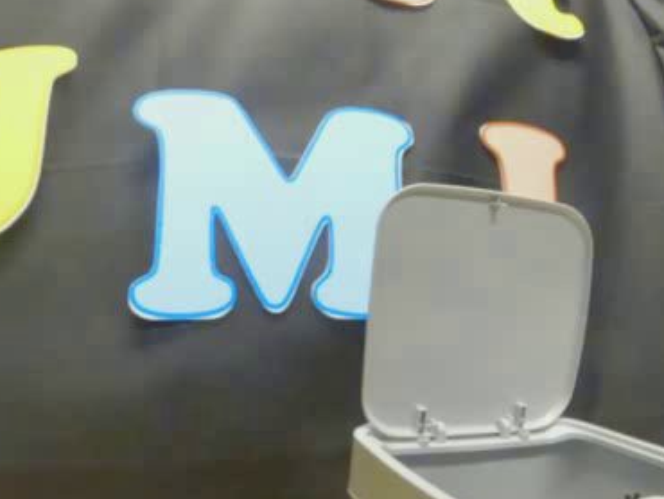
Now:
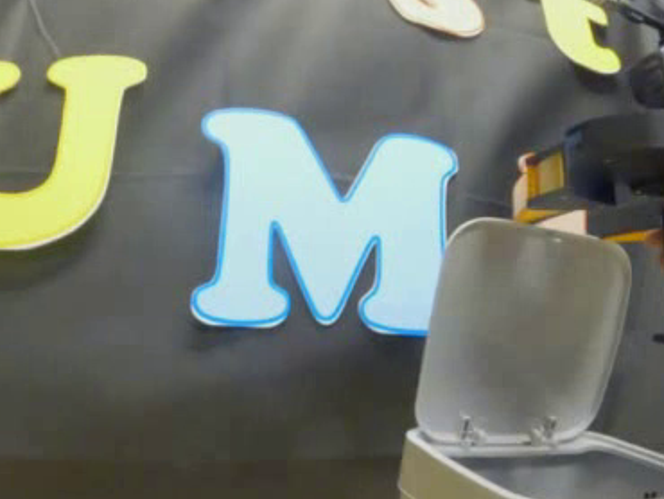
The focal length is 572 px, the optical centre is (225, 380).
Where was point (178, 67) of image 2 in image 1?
[111, 53]
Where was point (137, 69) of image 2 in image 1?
[66, 57]
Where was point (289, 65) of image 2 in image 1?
[229, 44]
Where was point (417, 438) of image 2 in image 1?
[366, 437]
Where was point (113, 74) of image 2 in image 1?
[42, 64]
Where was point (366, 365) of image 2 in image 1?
[323, 353]
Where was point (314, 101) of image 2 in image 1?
[256, 79]
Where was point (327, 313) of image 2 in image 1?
[277, 300]
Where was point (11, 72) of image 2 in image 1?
out of view
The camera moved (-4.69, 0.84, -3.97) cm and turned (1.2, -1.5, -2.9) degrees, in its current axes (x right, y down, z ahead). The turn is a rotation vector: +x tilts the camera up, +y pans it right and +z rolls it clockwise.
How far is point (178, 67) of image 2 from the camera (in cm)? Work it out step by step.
Same point in image 1: (111, 53)
Lens distortion: too large to triangulate
Depth by eye ≈ 70.5 cm
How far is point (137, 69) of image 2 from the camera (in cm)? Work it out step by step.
Same point in image 1: (66, 57)
Lens distortion: too large to triangulate
Depth by eye ≈ 69.1 cm
